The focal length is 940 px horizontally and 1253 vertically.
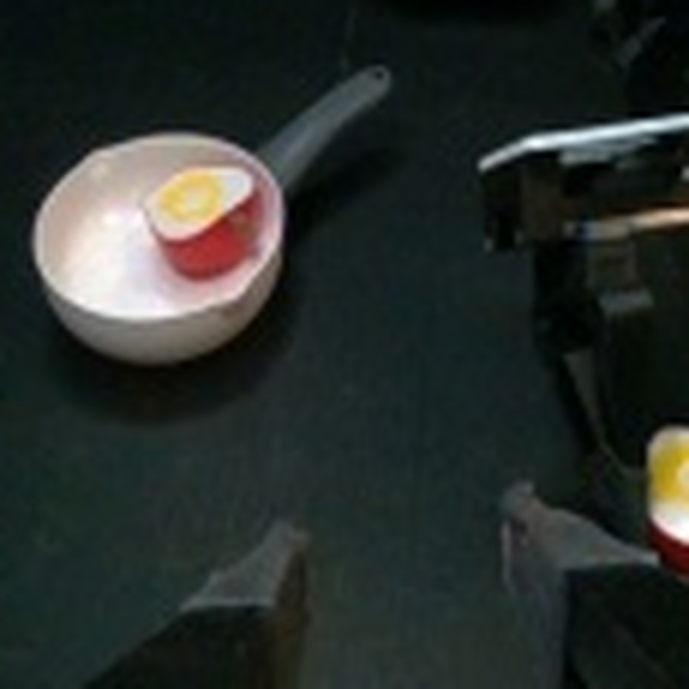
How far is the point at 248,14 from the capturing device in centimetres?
63.7

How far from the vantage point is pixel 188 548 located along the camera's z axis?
37.5cm

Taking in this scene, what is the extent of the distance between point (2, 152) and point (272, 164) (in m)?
0.174

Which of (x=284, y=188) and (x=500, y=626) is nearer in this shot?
(x=500, y=626)

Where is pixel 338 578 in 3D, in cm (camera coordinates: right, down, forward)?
(-0.2, 6.8, 36.2)

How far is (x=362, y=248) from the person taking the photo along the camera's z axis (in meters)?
0.482

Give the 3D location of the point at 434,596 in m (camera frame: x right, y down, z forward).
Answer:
(0.034, 0.072, 0.353)

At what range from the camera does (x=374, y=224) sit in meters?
0.493

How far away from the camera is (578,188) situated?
12.54 inches

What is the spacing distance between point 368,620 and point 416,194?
8.33 inches

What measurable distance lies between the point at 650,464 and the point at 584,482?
4.1cm

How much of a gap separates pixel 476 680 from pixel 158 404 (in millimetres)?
175

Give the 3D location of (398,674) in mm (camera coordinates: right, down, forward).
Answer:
(20, 89, 334)

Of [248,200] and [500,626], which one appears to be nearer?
[500,626]

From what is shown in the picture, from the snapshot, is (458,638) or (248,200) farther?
(248,200)

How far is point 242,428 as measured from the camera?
413 mm

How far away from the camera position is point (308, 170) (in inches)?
19.49

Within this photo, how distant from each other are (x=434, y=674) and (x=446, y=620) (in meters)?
0.018

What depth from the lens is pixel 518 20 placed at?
0.615 m

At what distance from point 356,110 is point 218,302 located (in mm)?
131

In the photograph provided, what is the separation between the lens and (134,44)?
0.620m
